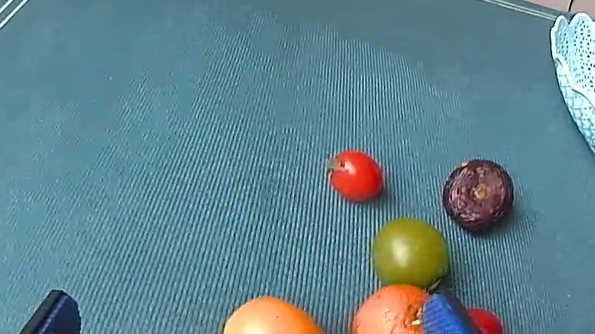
- With x increasing to the right across the image, is the x-coordinate of the red tomato at (x=356, y=177) greater than that of the dark purple fruit at (x=479, y=194)?
(A) no (B) yes
- A
- Turn the image a quarter turn counterclockwise. Which of the red tomato at (x=356, y=177) or the green fruit at (x=406, y=249) would then be further right?
(A) the red tomato (B) the green fruit
- B
- Using screen coordinates where y increases downward, is the dy needed to move a cursor from the green fruit at (x=406, y=249) to the red tomato at (x=356, y=177) positive or negative?
(A) negative (B) positive
- A
- From the camera's view, the dark purple fruit at (x=479, y=194) is on which side of the red tomato at (x=356, y=177): right or left?
(A) left (B) right
- B
